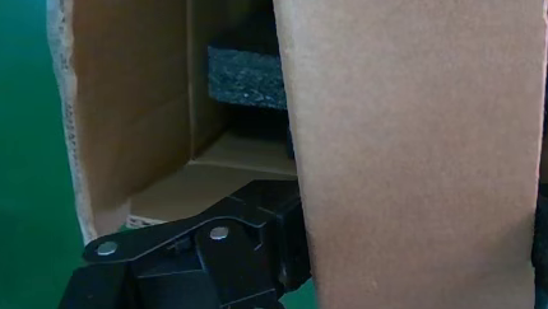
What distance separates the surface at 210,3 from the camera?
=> Close to 44.5 centimeters.
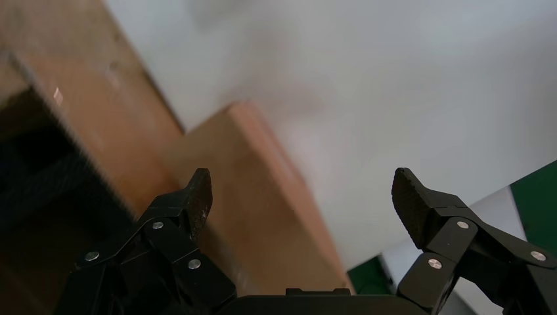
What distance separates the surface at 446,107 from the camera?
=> Close to 43.6 centimeters.
